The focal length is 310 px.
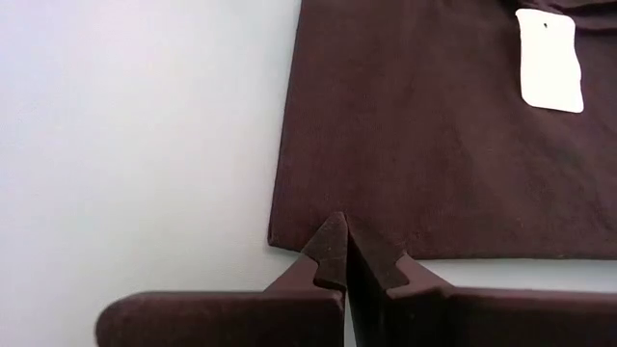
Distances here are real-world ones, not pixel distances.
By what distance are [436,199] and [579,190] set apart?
68 mm

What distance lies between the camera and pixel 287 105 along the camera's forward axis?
5.33 inches

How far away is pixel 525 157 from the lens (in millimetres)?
141

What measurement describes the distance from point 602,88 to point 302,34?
154 millimetres

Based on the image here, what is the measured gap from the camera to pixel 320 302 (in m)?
0.035

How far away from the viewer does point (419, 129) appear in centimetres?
14.0

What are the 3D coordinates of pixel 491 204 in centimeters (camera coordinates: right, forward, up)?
(7.7, 13.2, -1.3)

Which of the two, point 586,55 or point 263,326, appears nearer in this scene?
point 263,326

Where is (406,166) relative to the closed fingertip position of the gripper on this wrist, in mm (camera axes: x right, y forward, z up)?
(30, 24, 22)

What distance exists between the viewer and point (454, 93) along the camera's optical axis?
5.81 inches

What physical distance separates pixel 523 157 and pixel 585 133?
3.8cm

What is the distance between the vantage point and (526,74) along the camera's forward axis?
0.155m

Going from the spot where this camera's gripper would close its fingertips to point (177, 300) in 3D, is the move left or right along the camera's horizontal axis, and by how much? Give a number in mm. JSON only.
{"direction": "left", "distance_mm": 25}

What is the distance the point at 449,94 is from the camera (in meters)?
0.147

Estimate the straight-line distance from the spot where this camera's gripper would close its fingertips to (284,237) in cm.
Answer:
2.1

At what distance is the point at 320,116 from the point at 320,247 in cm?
7.2

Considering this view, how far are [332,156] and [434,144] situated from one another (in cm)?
4.7

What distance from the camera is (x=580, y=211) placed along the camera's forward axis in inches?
5.29

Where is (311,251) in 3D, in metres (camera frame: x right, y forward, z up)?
(0.000, 0.076, -0.018)

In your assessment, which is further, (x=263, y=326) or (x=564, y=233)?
(x=564, y=233)

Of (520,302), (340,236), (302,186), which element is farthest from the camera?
(302,186)

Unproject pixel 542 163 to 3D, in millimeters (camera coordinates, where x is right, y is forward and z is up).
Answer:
(105, 141, 5)

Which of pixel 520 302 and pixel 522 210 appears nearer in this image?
pixel 520 302

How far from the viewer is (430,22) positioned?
0.517ft

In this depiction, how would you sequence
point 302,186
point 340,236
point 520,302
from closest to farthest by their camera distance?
point 520,302 → point 340,236 → point 302,186

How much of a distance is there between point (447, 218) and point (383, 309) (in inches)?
3.08

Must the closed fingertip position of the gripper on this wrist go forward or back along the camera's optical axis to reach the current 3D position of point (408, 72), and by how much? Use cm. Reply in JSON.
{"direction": "forward", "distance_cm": 3.9}
